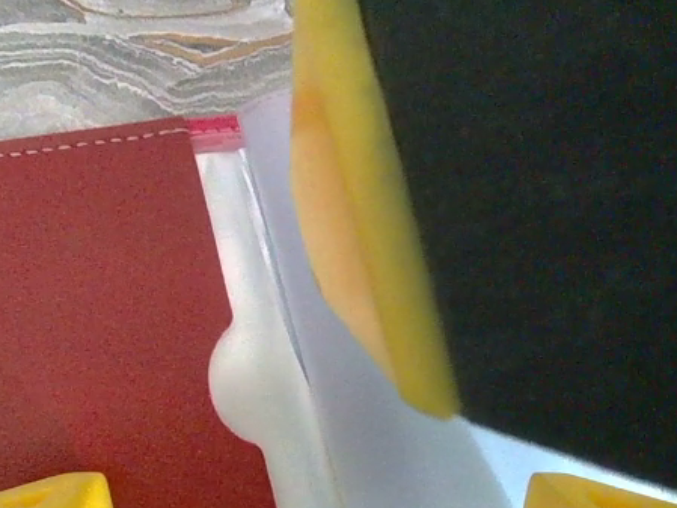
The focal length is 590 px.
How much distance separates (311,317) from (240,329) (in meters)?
0.013

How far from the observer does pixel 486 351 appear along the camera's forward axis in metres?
0.038

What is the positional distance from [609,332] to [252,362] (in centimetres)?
8.0

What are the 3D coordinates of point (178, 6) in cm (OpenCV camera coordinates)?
(-3.4, -5.3, 12.6)

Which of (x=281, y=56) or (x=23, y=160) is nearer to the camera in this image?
(x=23, y=160)

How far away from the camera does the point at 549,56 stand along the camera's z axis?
0.034 m

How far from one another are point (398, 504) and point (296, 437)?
2.2 cm

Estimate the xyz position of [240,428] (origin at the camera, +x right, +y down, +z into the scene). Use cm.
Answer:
(-1.7, 3.1, 10.2)

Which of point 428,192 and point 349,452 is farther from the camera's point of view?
point 349,452

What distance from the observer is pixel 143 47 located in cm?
12.2

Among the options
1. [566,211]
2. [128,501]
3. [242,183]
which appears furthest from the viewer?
[242,183]

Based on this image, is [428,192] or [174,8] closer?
[428,192]

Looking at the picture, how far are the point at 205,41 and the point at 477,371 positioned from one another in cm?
10.9

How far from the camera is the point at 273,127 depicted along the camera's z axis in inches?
4.78

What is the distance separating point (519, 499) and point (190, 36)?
11.3 centimetres

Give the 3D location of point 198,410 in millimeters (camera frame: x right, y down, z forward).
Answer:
(-25, 28, 102)

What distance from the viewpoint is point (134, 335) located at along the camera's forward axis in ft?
0.337

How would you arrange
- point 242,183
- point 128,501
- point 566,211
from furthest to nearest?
point 242,183, point 128,501, point 566,211

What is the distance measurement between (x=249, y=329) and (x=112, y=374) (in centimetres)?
2.5

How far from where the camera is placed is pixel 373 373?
0.358ft

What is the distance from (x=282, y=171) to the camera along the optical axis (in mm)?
118

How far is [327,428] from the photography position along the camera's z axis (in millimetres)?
106

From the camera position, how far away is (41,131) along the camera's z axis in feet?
0.370
